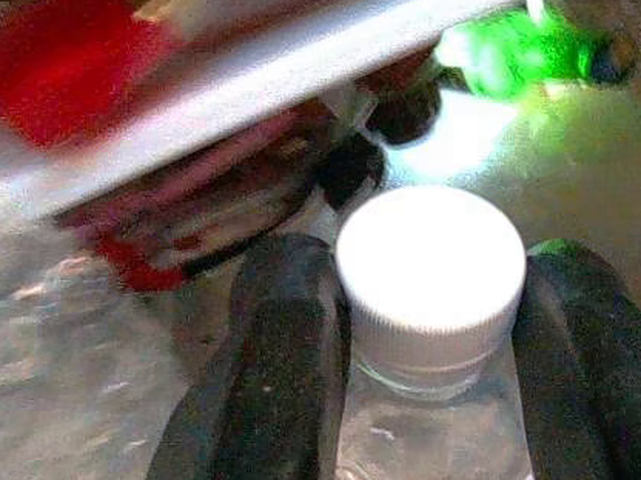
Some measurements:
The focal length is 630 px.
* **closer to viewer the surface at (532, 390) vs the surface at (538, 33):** surface at (532, 390)
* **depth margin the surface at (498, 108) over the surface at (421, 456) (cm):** 34.5
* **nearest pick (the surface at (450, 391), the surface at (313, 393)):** surface at (313, 393)
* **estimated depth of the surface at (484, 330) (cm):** 8.6
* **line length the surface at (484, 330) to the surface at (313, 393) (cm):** 3.2
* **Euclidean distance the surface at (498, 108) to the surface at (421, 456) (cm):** 38.8
